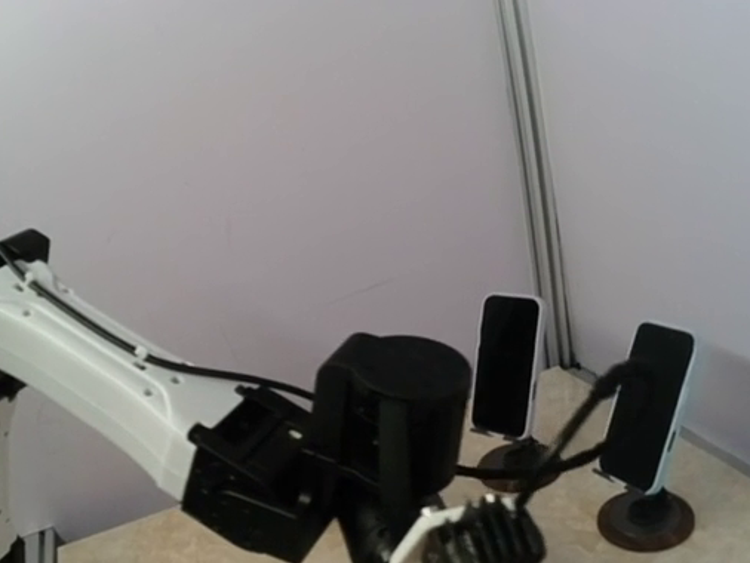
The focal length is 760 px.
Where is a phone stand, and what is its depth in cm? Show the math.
Position in the image: (638, 522)
Opposite edges: (597, 523), (694, 519)
Size in the image = √((694 - 597)² + (523 - 519)²) = 97 px
True size ≈ 9.3 cm
Depth = focal length · true size / size in the image = 760 · 9.3 / 97 = 72.9 cm
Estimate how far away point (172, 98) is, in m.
0.804
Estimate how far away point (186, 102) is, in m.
0.810
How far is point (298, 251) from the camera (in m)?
0.909
